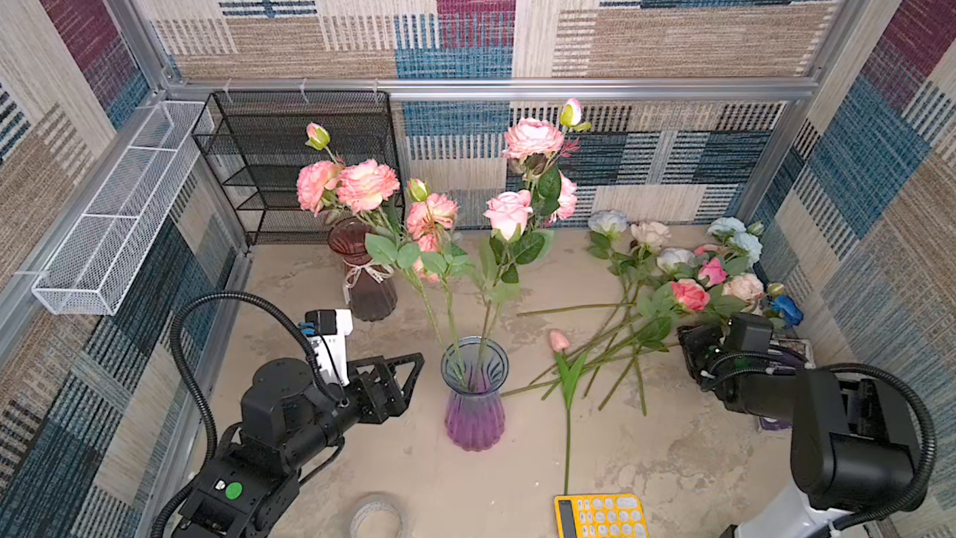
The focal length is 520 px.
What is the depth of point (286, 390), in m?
0.49
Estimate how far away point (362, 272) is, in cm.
95.4
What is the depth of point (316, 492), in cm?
84.7
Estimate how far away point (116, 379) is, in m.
0.82
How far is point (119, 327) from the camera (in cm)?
83.0
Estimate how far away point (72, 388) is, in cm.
73.0
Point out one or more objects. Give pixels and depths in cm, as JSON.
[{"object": "purple blue glass vase", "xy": [478, 367], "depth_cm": 80.1}, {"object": "clear tape roll", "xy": [378, 525], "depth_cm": 81.7}]
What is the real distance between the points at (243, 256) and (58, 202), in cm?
53.3
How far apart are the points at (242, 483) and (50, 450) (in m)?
0.41
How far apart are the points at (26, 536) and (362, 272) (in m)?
0.58
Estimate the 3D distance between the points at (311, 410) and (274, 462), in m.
0.06
